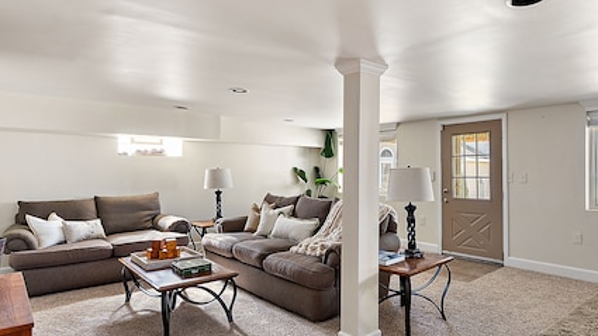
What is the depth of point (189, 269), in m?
3.188
